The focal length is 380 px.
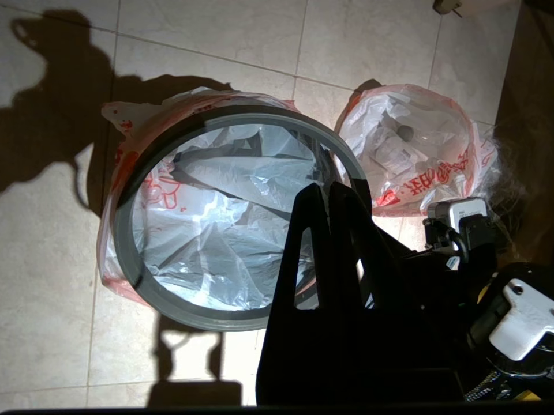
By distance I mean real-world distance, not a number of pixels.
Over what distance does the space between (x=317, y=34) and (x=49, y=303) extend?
68.0cm

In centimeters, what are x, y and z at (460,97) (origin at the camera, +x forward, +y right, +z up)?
(83.6, 41.1, 25.0)

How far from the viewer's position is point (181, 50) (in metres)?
0.649

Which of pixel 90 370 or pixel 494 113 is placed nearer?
pixel 90 370

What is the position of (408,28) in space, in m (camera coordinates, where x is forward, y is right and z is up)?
(0.778, 0.272, 0.376)

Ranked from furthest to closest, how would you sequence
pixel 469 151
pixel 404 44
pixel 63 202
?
pixel 404 44 > pixel 63 202 > pixel 469 151

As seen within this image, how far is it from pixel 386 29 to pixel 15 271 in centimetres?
81.5

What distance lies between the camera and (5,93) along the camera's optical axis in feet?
1.908

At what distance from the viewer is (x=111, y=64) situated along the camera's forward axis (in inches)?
24.40

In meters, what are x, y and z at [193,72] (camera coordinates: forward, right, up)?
(0.660, -0.148, 0.236)

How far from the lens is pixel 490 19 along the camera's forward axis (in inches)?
32.98

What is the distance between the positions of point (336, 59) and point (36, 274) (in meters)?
0.662

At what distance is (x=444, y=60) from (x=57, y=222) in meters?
0.829

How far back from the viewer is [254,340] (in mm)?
775

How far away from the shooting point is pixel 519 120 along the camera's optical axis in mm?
887

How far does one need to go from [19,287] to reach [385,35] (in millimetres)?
818

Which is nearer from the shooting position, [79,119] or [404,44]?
[79,119]

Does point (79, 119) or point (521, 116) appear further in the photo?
point (521, 116)

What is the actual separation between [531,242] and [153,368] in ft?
3.014

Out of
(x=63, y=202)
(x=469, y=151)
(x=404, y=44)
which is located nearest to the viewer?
(x=469, y=151)

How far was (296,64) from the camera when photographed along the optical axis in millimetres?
713

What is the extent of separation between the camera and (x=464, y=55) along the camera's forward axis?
0.827 m

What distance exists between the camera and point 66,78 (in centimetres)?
60.3
